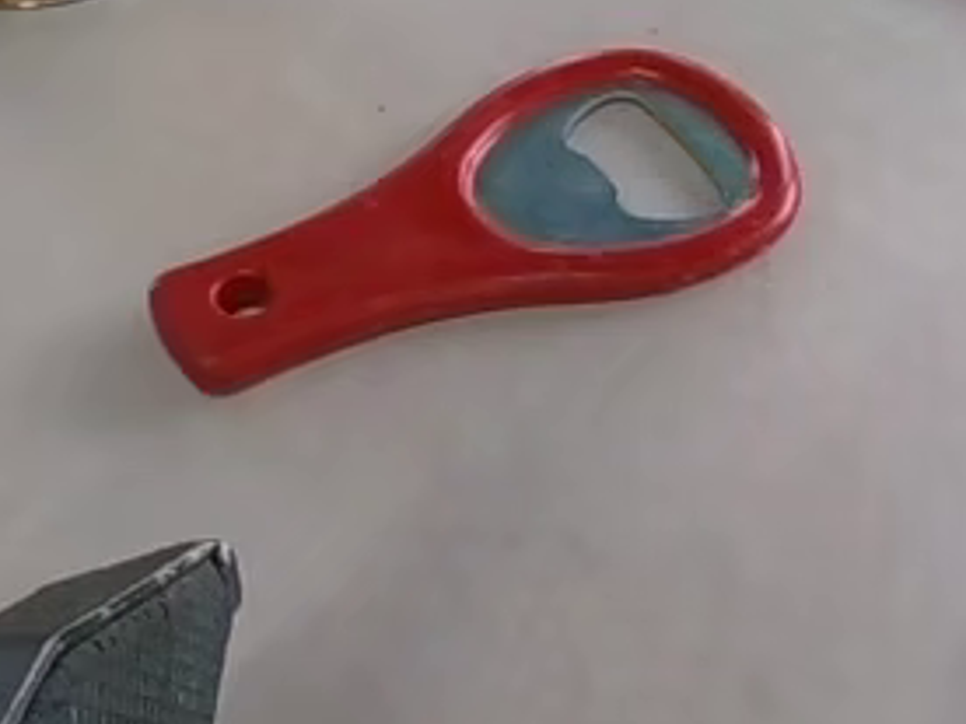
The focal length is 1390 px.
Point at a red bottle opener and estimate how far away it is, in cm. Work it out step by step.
Location: (488, 222)
Endpoints: (150, 293), (782, 135)
Span in pixels = sqrt((782 - 150)^2 + (293 - 135)^2) = 651 px
Actual span ≈ 8.7 cm
Distance = focal length * actual span / span in pixels = 1390 * 8.7 / 651 = 18.6 cm
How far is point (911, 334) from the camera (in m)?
0.177
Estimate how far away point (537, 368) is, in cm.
16.9
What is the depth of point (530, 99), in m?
0.195
